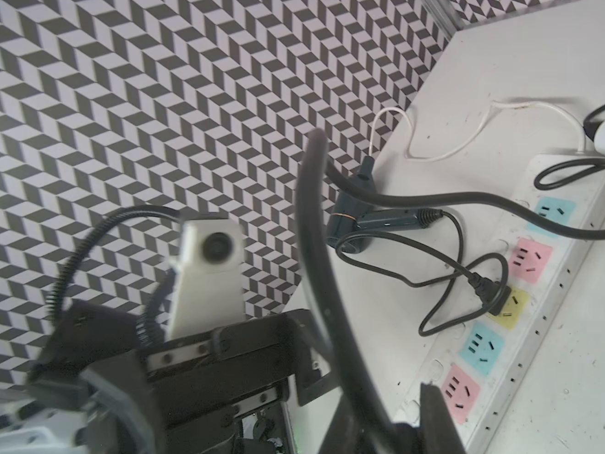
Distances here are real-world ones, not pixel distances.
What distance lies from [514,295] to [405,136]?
35.0 centimetres

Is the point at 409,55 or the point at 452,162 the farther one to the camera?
the point at 409,55

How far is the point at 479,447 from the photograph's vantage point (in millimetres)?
222

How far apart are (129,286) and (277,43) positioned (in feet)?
1.614

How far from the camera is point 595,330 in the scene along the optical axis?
0.629 feet

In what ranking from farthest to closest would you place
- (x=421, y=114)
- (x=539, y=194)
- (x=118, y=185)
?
(x=118, y=185), (x=421, y=114), (x=539, y=194)

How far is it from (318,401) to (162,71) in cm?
53.0

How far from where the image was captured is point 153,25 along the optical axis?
52.7 cm

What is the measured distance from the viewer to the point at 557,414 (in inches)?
7.64

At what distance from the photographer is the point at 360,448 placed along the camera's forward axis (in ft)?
0.224

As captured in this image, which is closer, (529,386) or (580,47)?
(529,386)

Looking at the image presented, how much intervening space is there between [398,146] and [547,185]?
30.2cm

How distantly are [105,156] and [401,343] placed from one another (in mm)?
535

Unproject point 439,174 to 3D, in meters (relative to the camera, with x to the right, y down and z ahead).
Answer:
(0.198, -0.071, 0.408)

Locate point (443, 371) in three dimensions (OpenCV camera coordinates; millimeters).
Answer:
(130, 124, 262)

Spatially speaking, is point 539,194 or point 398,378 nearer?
point 539,194

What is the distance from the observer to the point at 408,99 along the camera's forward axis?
65.7cm

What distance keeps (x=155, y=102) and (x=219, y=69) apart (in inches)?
4.47

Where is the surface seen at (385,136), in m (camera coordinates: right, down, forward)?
(0.185, -0.184, 0.641)

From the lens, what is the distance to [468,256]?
12.26 inches

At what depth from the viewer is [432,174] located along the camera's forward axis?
0.421 meters

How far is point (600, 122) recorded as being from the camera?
0.241m

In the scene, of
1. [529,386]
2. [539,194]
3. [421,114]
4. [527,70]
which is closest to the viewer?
[529,386]
